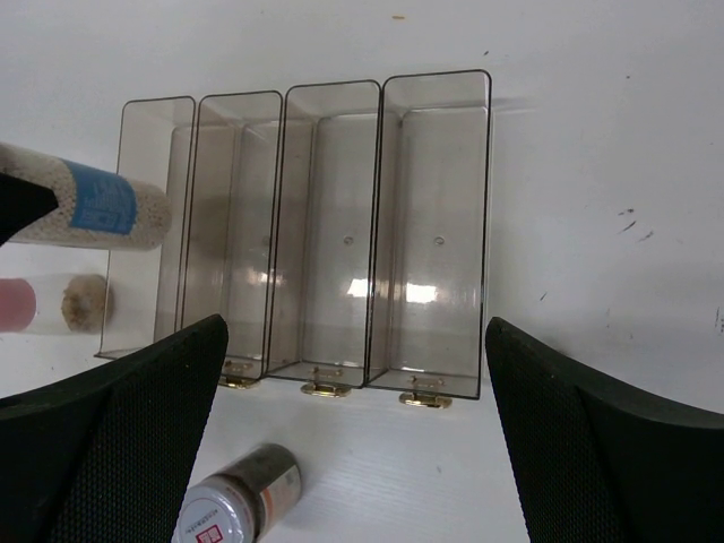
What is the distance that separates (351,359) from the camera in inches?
15.01

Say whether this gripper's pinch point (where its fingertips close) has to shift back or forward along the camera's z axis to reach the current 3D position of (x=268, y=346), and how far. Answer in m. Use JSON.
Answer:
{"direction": "forward", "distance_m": 0.202}

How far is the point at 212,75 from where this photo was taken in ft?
1.43

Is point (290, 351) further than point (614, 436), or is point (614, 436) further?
point (290, 351)

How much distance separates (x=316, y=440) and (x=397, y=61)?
1.109 feet

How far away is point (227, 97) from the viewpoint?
36.4 centimetres

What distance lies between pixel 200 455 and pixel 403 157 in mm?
332

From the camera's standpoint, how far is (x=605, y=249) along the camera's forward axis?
1.089 feet

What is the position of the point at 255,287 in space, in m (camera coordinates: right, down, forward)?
(-0.108, 0.018, 0.410)

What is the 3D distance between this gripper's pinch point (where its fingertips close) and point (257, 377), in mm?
213

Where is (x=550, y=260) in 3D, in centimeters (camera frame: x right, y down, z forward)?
(13.8, -0.6, 34.2)

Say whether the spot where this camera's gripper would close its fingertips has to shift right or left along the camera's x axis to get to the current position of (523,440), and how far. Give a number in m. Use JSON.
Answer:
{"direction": "right", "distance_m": 0.044}

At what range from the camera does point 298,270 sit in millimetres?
400

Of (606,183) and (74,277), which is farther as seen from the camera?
(74,277)

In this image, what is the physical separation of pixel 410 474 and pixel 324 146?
291 mm

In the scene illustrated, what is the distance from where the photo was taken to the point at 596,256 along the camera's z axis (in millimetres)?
334

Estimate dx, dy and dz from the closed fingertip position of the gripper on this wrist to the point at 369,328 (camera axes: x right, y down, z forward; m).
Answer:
(0.004, 0.027, 0.190)

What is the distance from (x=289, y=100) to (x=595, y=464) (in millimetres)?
350

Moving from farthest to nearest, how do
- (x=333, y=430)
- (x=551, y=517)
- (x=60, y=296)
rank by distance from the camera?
(x=60, y=296) → (x=333, y=430) → (x=551, y=517)

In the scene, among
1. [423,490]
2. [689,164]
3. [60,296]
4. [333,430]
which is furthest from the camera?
[60,296]

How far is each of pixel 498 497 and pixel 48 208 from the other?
37.0 cm

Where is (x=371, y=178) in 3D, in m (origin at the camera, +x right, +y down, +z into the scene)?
(0.000, -0.078, 0.386)

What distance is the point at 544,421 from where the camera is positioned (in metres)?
0.10

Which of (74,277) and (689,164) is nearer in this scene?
(689,164)

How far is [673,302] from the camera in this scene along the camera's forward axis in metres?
0.32

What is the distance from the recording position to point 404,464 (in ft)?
1.19

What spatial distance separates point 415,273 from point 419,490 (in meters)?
0.18
